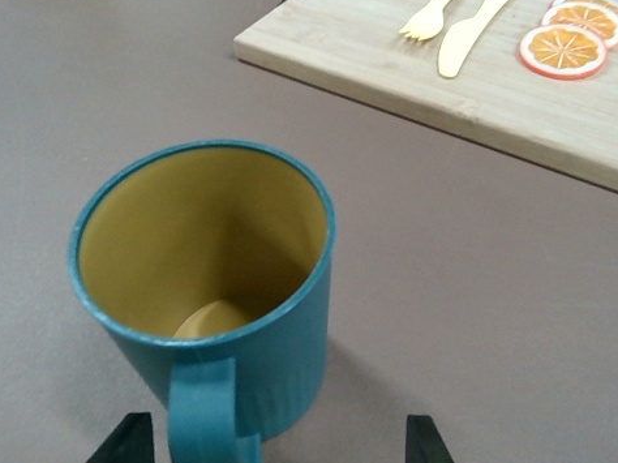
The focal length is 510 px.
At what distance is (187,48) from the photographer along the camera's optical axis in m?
0.417

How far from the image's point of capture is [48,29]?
44.7cm

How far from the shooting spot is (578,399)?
0.704 feet

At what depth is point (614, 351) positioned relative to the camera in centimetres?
22.9

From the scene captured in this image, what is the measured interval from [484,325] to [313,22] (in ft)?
0.916

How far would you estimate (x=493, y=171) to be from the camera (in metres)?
0.311

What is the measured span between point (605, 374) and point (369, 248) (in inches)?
4.95

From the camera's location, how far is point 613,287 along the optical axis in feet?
0.827

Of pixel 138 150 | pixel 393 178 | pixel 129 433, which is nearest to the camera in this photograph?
pixel 129 433

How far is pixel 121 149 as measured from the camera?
336 mm

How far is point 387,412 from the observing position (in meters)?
0.214

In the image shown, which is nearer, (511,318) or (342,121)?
(511,318)

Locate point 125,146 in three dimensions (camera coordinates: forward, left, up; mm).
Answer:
(338, 121, 56)

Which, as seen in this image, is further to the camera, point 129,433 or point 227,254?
point 227,254

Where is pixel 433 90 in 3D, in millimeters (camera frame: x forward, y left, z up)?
(342, -83, 94)

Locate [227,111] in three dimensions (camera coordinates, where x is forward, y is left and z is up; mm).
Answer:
(360, 57, 84)

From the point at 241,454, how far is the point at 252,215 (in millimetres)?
101

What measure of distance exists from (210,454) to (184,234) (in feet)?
0.345

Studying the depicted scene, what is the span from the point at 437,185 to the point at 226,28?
247 mm

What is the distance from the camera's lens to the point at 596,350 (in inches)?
9.05

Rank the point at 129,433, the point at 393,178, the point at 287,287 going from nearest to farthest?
the point at 129,433, the point at 287,287, the point at 393,178

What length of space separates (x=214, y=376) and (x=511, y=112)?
0.270 m

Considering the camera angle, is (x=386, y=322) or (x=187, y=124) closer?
(x=386, y=322)
